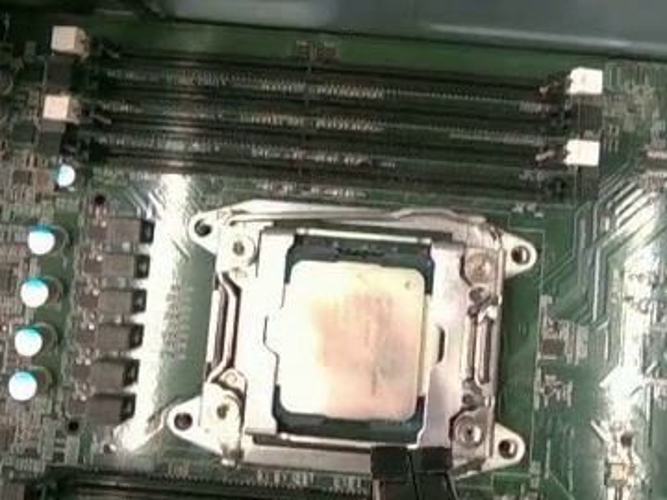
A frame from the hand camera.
(1) Depth estimate for the cpu cover located at <243, 325>, please.
A. 129 mm
B. 78 mm
C. 213 mm
D. 48 mm
Solution: C
(2) Estimate the real-world distance between point <629, 356> and the cpu cover located at <243, 325>.
A. 52 mm
B. 77 mm
C. 35 mm
D. 113 mm
Solution: D
(3) What's the distance from my viewpoint to point <460, 332>?
A. 145 mm
B. 209 mm
Solution: B
(4) Between point <460, 332> and point <453, 99>, how far is it?
A. 159 mm
B. 69 mm
C. 45 mm
D. 105 mm
Solution: B
(5) At what distance from the camera does point <629, 356> appear?
A. 66 mm
B. 214 mm
C. 98 mm
D. 145 mm
Solution: B
(6) Please tell me the depth of point <453, 99> as seen from the camera.
A. 420 mm
B. 217 mm
Solution: B
(7) Depth to point <278, 237>, please.
A. 308 mm
B. 213 mm
Solution: B
